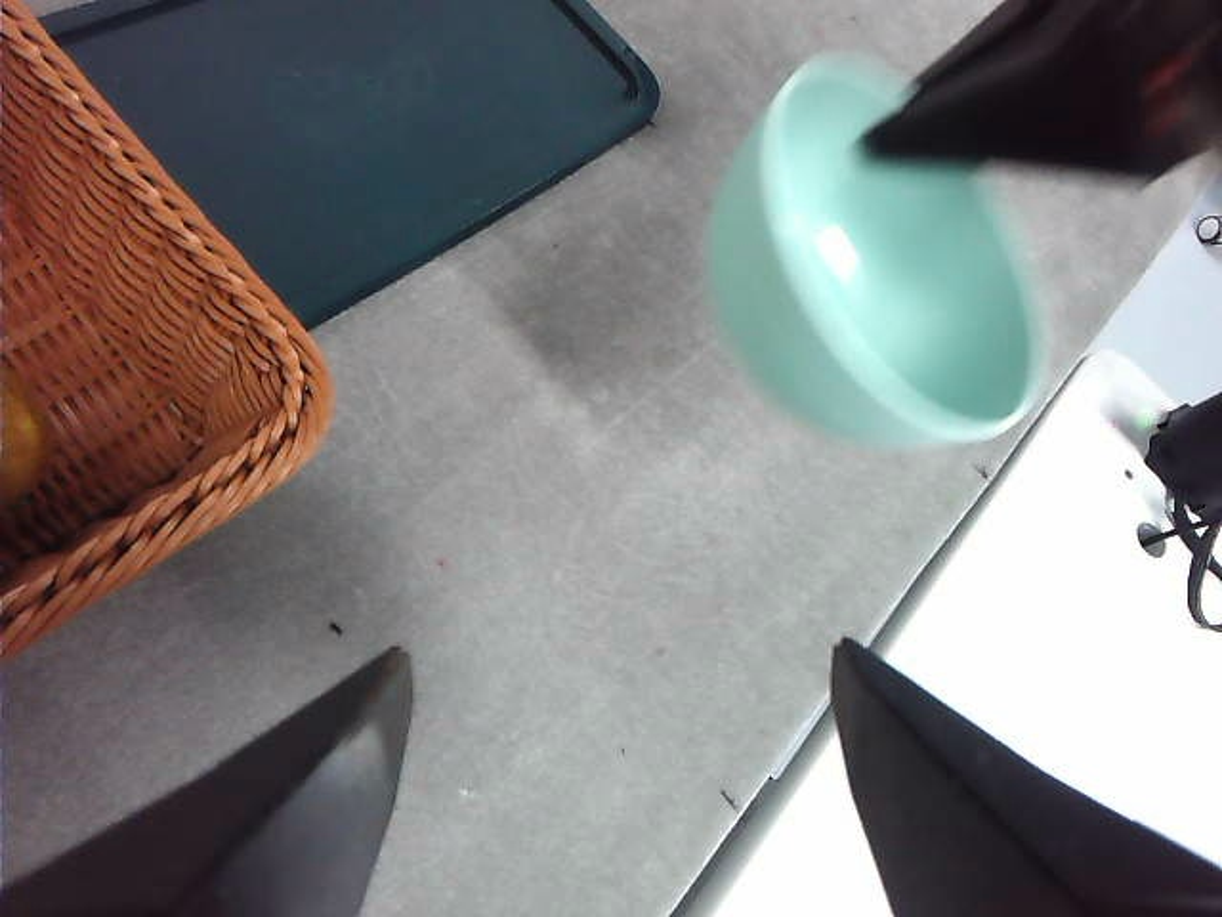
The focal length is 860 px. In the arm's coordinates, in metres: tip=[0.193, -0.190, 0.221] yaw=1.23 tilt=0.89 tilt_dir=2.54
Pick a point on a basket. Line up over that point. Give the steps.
Basket: at (176, 383)
Spot straight below the gripper: (447, 817)
Error right in the picture ~ -0.108 m
Error up in the picture ~ 0.131 m
Picture right, in the arm's axes = (cos(yaw), sin(yaw)) = (cos(1.23), sin(1.23)) = (0.334, 0.942)
Picture up, in the arm's axes = (-sin(yaw), cos(yaw)) = (-0.942, 0.334)
Move = error right * picture right + error up * picture up = -0.108 * (0.334, 0.942) + 0.131 * (-0.942, 0.334) = (-0.159, -0.058) m
Goal = tip + move = (0.193, -0.190) + (-0.159, -0.058) = (0.034, -0.248) m
Length of the move = sqrt((-0.159)**2 + (-0.058)**2) = 0.169 m
Lined up already (within 0.02 m)? 0.169 >= 0.02, so no
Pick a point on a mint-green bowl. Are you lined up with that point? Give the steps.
Mint-green bowl: at (867, 285)
Spot straight below the gripper: (447, 817)
Error right in the picture ~ 0.123 m
Error up in the picture ~ 0.175 m
Picture right, in the arm's axes = (cos(yaw), sin(yaw)) = (cos(1.23), sin(1.23)) = (0.334, 0.942)
Picture up, in the arm's axes = (-sin(yaw), cos(yaw)) = (-0.942, 0.334)
Move = error right * picture right + error up * picture up = 0.123 * (0.334, 0.942) + 0.175 * (-0.942, 0.334) = (-0.124, 0.174) m
Goal = tip + move = (0.193, -0.190) + (-0.124, 0.174) = (0.069, -0.016) m
Length of the move = sqrt((-0.124)**2 + 0.174**2) = 0.214 m
Lined up (within 0.02 m)? 0.214 >= 0.02, so no
